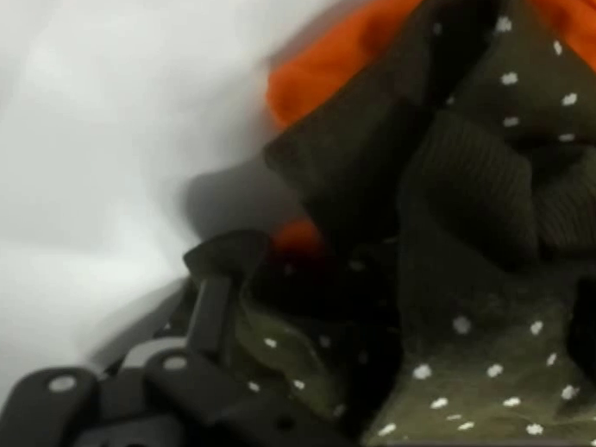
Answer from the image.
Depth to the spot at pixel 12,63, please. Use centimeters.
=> Somewhere near 16 cm.
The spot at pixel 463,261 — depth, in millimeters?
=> Roughly 134 mm from the viewpoint.
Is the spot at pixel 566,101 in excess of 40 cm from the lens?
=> No
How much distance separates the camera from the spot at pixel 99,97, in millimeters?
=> Approximately 166 mm.
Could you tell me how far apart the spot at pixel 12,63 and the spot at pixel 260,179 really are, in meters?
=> Looks like 0.07 m.
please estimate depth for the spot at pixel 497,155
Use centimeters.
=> It's about 14 cm away.
